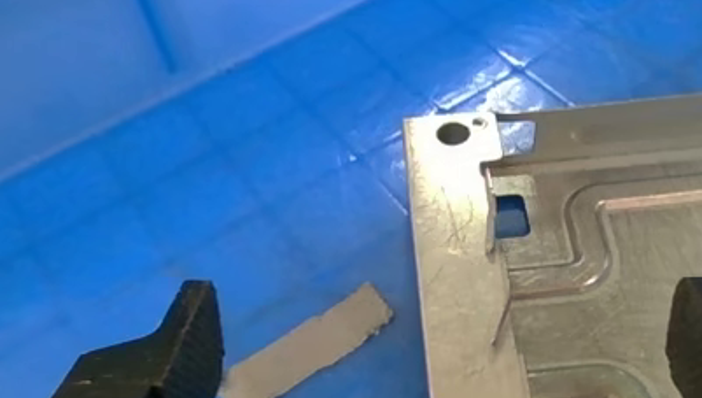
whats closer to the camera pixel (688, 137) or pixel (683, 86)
pixel (688, 137)

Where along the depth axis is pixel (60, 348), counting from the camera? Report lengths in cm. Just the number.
27.0

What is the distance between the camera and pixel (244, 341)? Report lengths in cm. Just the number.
26.1

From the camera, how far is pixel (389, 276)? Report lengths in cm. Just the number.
26.9

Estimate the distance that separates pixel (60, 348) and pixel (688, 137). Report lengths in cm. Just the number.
22.9

